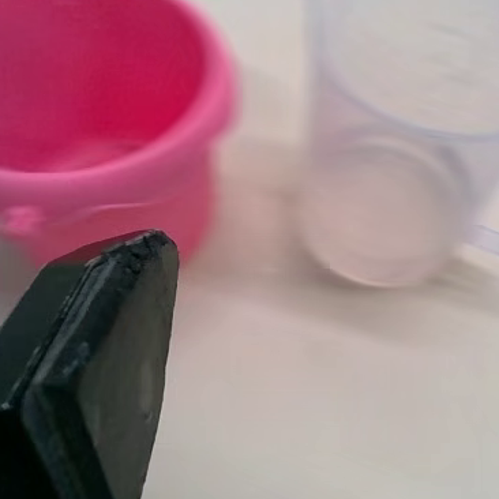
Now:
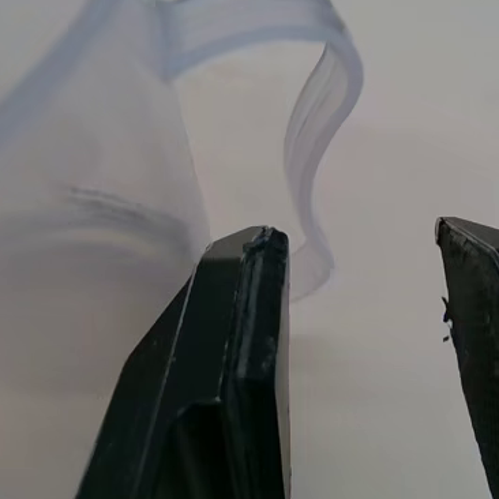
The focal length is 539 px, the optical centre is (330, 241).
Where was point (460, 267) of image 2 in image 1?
on the gripper
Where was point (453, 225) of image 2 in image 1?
out of view
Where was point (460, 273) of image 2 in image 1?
on the gripper
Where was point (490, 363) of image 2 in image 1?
on the gripper
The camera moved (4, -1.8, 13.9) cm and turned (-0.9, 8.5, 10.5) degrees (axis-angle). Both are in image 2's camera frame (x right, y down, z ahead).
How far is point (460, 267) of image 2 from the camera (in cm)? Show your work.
Same point in image 1: it moves with the camera, so can't triangulate
Depth by eye ≈ 8.5 cm
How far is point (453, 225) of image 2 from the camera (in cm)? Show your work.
Same point in image 1: out of view, so can't triangulate
Depth by eye ≈ 9.0 cm
